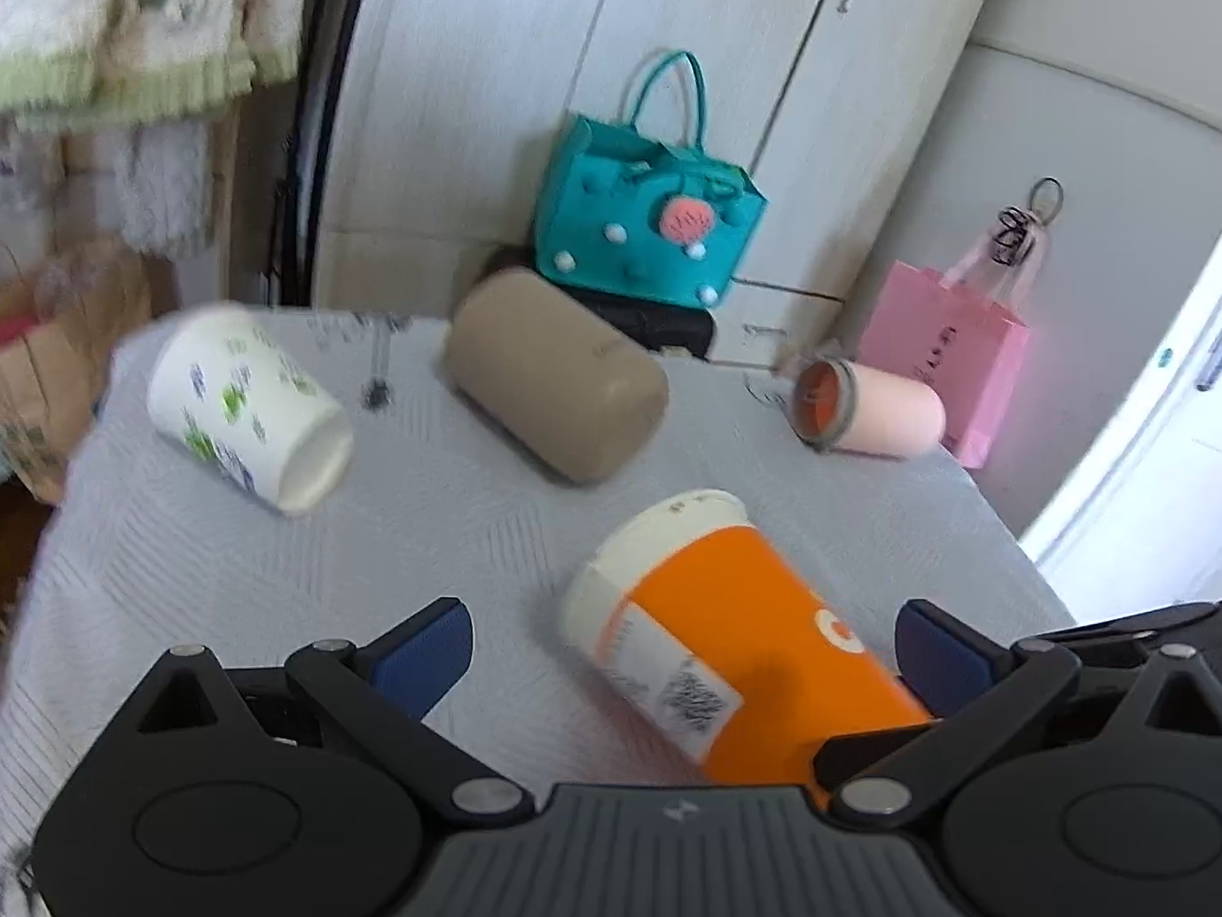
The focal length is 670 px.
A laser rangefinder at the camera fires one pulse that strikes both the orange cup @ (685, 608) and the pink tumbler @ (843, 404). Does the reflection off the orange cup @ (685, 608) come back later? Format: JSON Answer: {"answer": "no"}
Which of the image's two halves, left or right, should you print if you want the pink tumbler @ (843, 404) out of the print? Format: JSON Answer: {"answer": "left"}
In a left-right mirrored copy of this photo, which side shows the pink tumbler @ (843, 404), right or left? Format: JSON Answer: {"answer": "left"}
